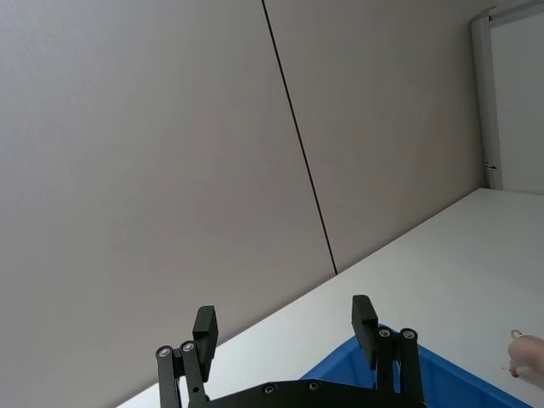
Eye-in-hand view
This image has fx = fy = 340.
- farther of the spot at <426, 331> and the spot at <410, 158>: The spot at <410, 158>
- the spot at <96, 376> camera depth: 450 mm
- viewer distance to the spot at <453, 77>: 666 mm
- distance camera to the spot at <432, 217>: 704 mm
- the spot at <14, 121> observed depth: 372 mm
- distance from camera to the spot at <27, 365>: 412 mm
